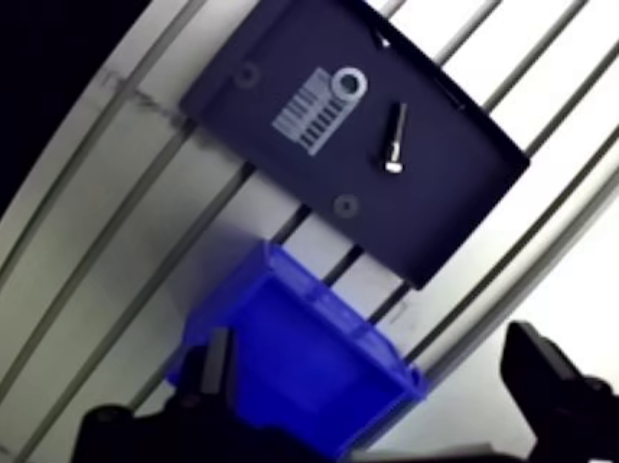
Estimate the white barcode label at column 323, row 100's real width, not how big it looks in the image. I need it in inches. 1.4 in
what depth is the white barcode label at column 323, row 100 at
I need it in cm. The camera is 35.3 cm from the white barcode label at column 323, row 100.
